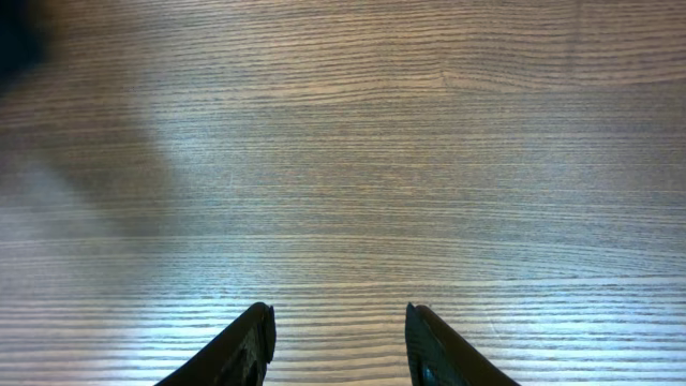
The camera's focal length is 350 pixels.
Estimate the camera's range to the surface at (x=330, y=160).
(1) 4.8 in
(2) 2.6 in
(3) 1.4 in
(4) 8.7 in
4
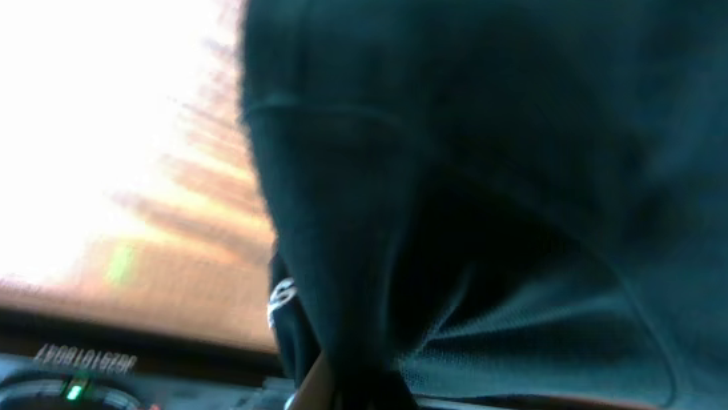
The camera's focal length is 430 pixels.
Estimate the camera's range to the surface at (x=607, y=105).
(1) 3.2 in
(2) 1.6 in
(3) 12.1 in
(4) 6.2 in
4
